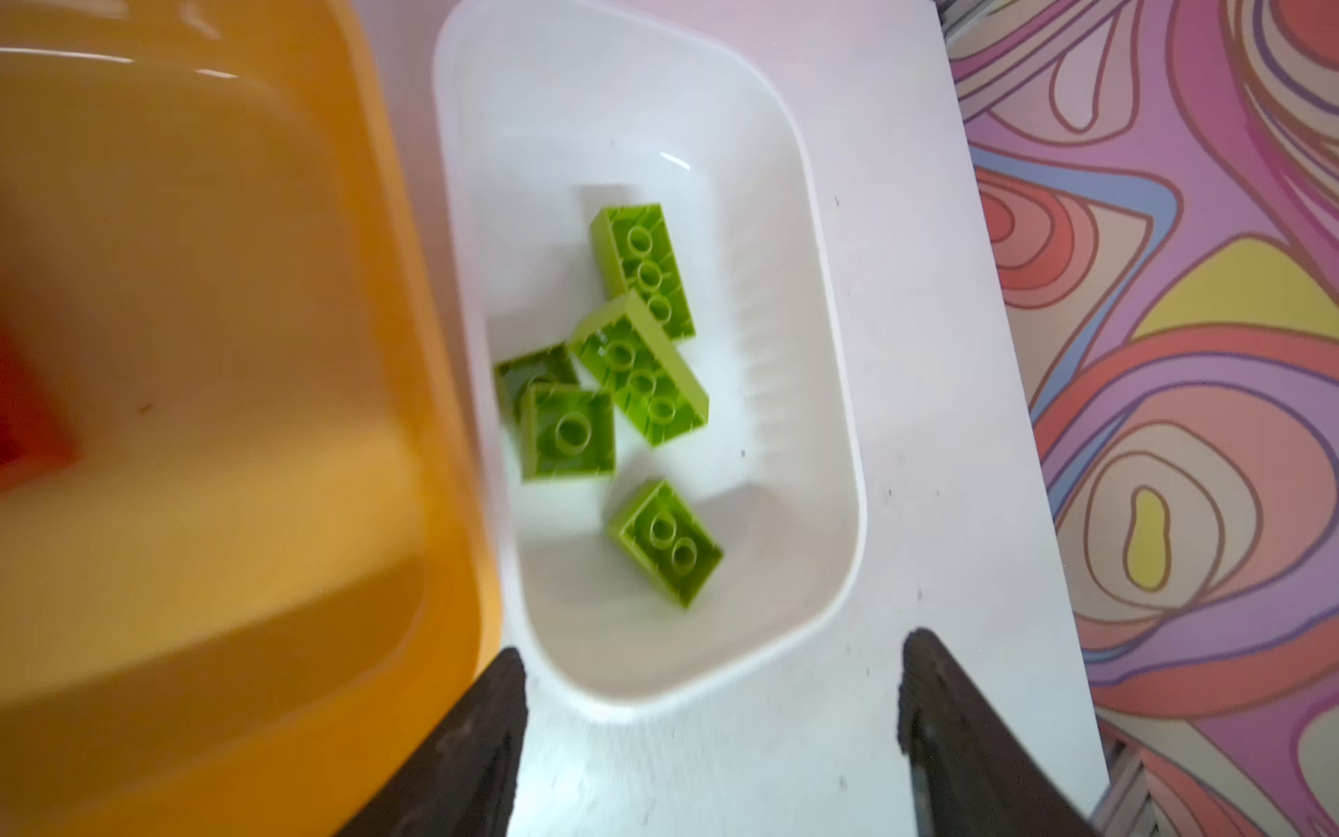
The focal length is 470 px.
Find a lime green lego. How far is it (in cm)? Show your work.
Position in the image: (630, 234)
Edges: (605, 283), (677, 264)
Size in pixels = √((677 − 605)² + (283 − 264)²) = 74 px
Actual size ≈ 3.7 cm
Distance = focal length × actual size ÷ size in pixels = 470 × 3.7 ÷ 74 = 23.5 cm
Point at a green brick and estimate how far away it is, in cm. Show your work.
Position in the image: (657, 530)
Edges: (629, 498), (706, 579)
Size in pixels = √((706 − 629)² + (579 − 498)²) = 112 px
Actual size ≈ 5.2 cm
Distance = focal length × actual size ÷ size in pixels = 470 × 5.2 ÷ 112 = 21.8 cm
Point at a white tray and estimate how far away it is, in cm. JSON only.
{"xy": [593, 109], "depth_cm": 22.2}
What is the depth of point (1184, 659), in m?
0.431
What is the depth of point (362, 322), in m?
0.180
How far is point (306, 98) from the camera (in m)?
0.171
